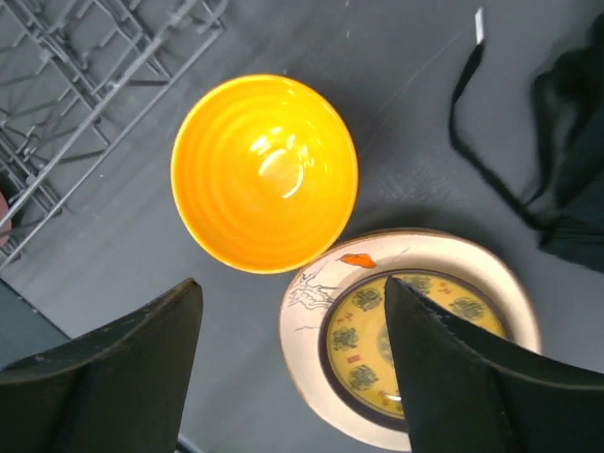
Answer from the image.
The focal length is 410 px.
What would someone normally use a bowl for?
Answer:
Holding or serving food.
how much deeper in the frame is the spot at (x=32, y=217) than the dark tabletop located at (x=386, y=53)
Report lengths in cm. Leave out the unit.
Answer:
11.8
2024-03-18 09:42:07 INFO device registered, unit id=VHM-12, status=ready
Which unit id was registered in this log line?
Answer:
The registered unit id is VHM-12.
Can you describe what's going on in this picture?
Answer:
A yellow-orange bowl and a decorated plate sit next to each other on a dark grey surface, with two dark gripper fingers reaching in from the bottom. A metal wire rack is in the upper left corner, and some black material with a thin strap or cord lies on the right.
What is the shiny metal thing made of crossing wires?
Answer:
It looks like a wire rack.
